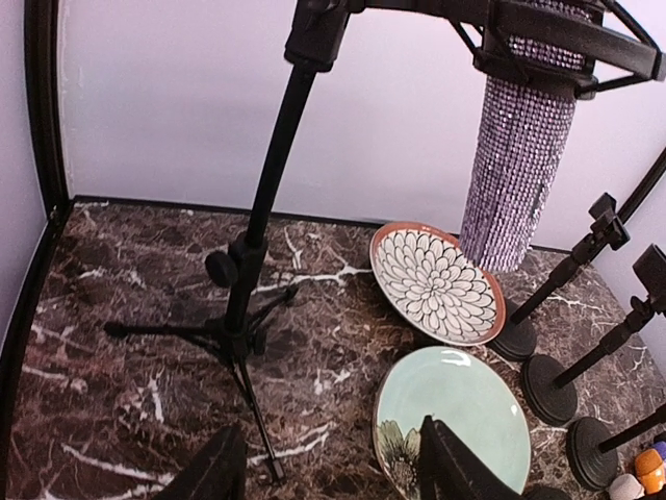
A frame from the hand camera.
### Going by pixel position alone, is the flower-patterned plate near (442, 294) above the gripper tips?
yes

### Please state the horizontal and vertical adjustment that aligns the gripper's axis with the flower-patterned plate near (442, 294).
right: 15.3 centimeters; down: 15.0 centimeters

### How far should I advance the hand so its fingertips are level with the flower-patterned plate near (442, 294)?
33.3 centimeters

